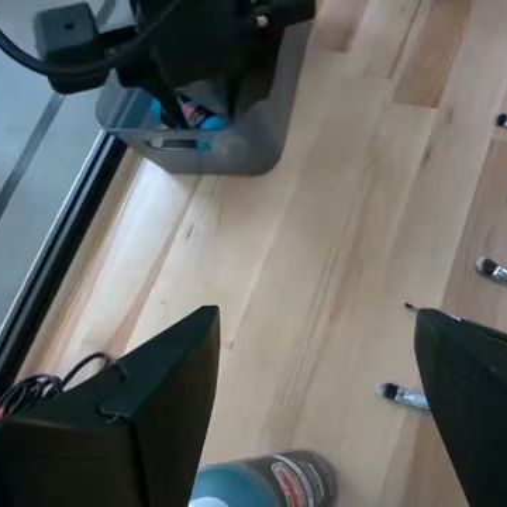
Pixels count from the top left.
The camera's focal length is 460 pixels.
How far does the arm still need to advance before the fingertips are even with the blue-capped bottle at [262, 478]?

Approximately 5.6 centimetres

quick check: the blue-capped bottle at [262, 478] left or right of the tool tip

Left

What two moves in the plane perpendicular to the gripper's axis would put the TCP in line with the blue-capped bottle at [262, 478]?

1.6 centimetres left, then 10.1 centimetres down

